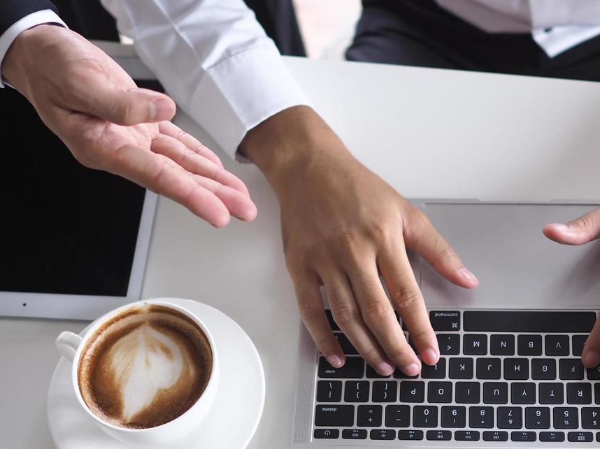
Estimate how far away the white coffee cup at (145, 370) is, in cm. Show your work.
Edges: (74, 396), (210, 339)
Real size ≈ 12.8 cm
Size in the image = √((210 − 74)² + (396 − 339)²) = 147 px
Focal length ≈ 750 px
Depth = focal length × real size / size in the image = 750 × 12.8 / 147 = 65.3 cm
